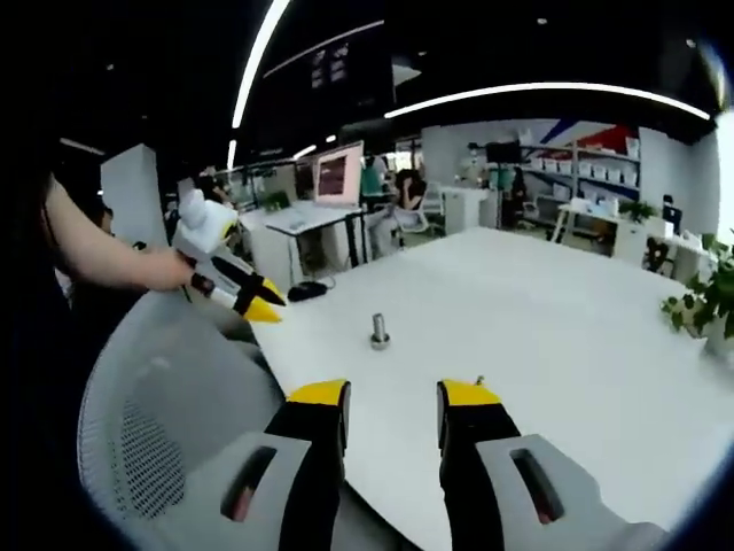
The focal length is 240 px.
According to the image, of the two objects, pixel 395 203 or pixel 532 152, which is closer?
pixel 395 203

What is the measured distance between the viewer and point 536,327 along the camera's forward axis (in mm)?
427

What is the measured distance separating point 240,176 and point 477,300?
5004mm

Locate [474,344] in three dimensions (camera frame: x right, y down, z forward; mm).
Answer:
(164, 128, 410)

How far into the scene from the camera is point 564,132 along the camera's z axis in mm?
3402

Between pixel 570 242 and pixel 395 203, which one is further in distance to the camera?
pixel 570 242

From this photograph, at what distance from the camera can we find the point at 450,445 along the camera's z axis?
0.213 feet

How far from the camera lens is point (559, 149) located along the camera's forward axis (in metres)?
3.615

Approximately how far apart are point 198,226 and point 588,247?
447.6cm

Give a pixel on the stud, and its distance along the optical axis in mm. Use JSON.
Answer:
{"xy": [379, 333], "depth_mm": 416}

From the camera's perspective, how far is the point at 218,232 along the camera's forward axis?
0.786 feet

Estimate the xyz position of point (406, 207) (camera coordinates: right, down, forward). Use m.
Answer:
(0.244, -0.732, 2.566)

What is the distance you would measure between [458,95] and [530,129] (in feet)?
6.213

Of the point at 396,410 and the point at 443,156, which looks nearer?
the point at 396,410

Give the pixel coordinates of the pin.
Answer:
[478,381]

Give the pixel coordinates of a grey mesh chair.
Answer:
[159, 425]

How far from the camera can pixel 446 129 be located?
202.34 inches

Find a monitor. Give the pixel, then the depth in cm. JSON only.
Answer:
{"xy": [340, 175], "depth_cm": 86.1}

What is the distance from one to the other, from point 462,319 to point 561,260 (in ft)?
1.941

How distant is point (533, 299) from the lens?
0.528 meters

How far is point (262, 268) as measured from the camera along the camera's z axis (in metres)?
2.063
